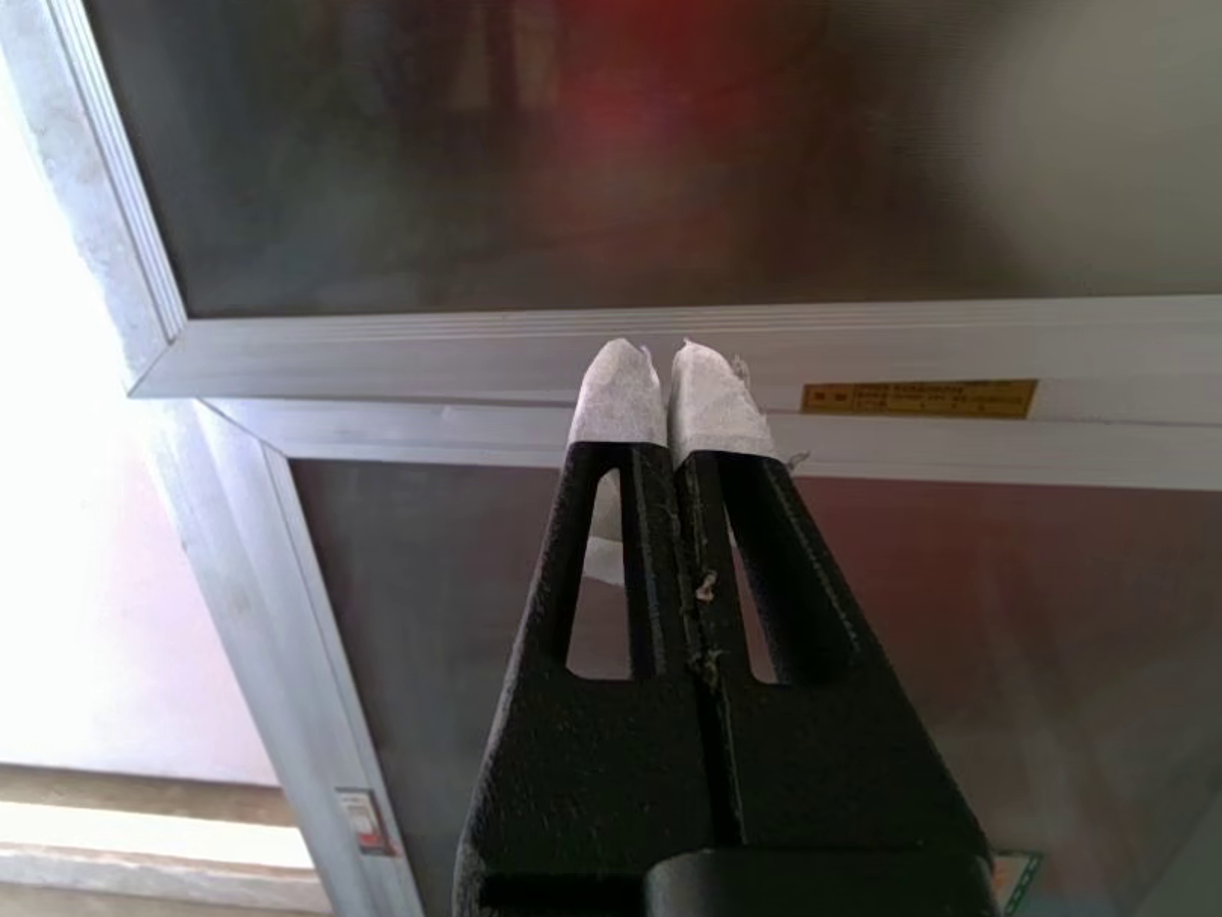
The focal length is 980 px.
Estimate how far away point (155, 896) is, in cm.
116.8
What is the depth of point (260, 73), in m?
0.337
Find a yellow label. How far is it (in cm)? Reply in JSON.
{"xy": [917, 398], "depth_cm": 37.7}
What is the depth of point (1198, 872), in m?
0.569
